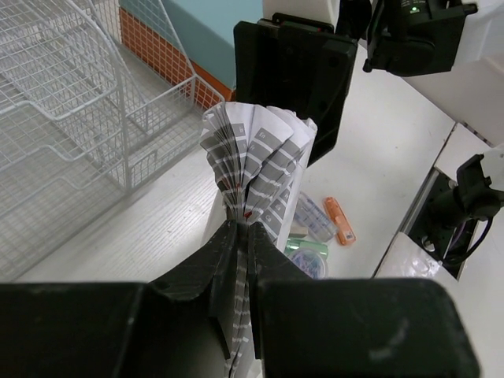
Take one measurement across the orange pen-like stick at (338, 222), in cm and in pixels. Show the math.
Physical span ~ 8.6 cm
Endpoints: (326, 197), (349, 244)
Span in the image = sqrt((349 - 326)**2 + (244 - 197)**2) = 52 px
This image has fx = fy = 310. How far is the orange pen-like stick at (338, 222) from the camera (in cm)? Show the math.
Depth = focal length * physical span / span in the image = 310 * 8.6 / 52 = 51.3 cm
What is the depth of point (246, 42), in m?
0.24
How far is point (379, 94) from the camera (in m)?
0.71
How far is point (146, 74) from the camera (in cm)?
53.7
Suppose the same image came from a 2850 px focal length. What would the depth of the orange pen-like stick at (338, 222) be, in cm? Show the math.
Depth = focal length * physical span / span in the image = 2850 * 8.6 / 52 = 471.3 cm
